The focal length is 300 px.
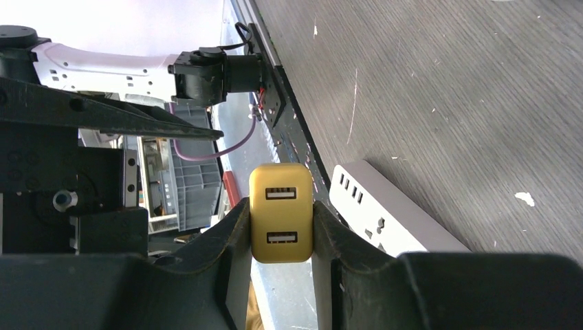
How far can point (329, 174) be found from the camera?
1.229 feet

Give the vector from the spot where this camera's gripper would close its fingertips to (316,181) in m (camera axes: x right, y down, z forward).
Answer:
(0.042, -0.001, 0.261)

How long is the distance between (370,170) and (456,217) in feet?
0.299

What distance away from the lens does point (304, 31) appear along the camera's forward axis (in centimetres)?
37.9

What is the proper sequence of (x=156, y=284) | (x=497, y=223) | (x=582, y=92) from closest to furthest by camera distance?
(x=156, y=284) < (x=582, y=92) < (x=497, y=223)

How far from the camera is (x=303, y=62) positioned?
396 mm

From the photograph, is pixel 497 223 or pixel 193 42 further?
pixel 193 42

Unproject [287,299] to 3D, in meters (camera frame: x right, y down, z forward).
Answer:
(0.000, 0.261, 0.592)

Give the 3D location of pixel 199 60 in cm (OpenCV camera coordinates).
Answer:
(-13.4, -16.3, 44.6)

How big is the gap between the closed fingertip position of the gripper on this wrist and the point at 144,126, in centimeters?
9.7

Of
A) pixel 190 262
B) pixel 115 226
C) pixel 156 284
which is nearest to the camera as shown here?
pixel 156 284

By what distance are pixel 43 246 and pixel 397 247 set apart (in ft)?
0.805

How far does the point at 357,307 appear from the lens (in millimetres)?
54

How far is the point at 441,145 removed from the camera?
21.7cm

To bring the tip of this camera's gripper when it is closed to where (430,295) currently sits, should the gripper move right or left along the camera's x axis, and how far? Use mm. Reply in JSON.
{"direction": "right", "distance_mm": 18}

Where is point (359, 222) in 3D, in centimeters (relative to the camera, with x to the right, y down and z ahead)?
(6.7, 5.0, 27.5)

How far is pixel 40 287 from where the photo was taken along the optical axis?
0.103 feet

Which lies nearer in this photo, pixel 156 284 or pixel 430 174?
pixel 156 284

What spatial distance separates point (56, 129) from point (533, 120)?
27.4cm

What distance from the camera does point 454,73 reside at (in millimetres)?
200

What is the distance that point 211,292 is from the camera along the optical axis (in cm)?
6.2

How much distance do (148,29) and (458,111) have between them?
0.735 meters

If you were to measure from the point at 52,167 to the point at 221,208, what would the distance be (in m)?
0.902

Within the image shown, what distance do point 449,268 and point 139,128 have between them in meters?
0.182

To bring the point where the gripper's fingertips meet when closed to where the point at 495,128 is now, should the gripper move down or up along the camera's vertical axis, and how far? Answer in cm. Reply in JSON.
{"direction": "up", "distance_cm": 4.2}

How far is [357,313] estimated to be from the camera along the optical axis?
0.183ft

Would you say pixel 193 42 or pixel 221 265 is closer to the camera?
pixel 221 265
